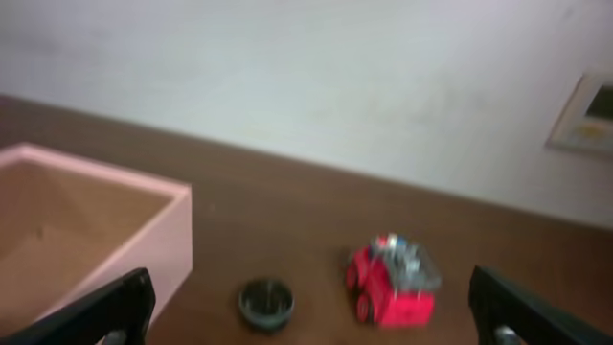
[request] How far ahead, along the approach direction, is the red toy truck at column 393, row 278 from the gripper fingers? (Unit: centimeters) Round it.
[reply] 14 centimeters
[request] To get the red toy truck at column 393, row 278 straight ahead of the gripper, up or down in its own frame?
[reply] down
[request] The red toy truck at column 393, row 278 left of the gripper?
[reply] no
